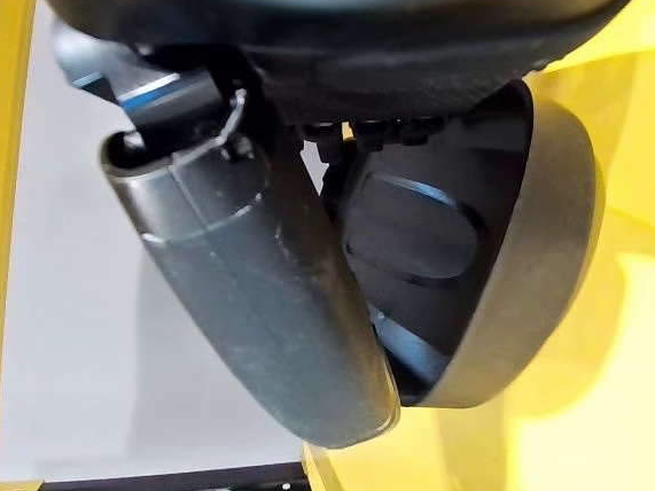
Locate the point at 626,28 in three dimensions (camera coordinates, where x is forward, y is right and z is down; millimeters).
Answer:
(112, 101, -73)

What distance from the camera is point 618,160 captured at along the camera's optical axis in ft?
0.371

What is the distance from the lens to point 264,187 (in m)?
0.045

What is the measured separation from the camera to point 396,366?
0.101m

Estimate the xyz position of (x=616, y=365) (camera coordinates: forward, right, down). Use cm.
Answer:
(11.0, 9.5, 3.9)

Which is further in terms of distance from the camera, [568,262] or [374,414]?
[568,262]

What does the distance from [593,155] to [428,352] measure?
0.299ft

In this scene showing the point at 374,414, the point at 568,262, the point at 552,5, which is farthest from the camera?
the point at 568,262

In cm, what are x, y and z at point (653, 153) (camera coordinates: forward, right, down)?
(10.5, 10.2, -2.9)

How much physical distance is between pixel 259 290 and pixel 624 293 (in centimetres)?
12.2

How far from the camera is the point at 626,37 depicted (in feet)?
0.370

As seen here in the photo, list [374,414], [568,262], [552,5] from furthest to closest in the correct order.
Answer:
[568,262], [374,414], [552,5]

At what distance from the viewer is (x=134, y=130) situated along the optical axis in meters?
0.048

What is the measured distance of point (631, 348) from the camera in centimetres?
10.7

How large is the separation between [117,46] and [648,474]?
16.3 cm

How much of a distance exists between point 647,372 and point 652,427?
1.6 cm

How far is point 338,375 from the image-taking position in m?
0.060

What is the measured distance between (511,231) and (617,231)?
57 millimetres

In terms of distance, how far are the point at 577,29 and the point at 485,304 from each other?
6.2 cm

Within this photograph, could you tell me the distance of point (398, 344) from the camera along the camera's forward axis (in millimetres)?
103

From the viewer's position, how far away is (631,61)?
11.1cm

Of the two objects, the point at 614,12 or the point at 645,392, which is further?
the point at 645,392
